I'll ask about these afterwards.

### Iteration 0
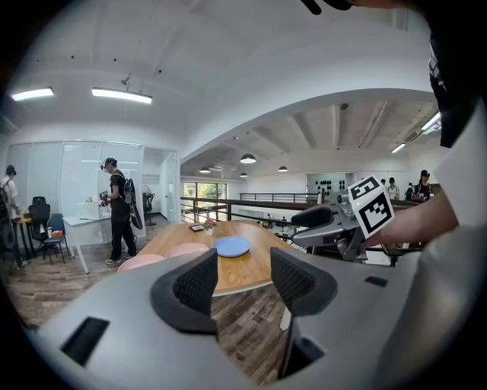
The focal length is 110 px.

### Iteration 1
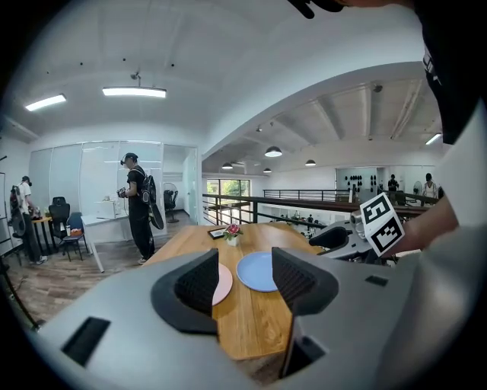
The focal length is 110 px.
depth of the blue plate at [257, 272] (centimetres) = 44
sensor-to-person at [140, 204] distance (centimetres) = 131
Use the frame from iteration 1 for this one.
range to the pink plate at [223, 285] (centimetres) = 36
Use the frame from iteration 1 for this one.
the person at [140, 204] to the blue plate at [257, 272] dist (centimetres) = 178
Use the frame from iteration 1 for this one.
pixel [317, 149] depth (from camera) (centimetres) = 521
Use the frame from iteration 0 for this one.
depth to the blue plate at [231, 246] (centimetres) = 72
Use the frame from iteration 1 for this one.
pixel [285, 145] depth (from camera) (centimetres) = 517
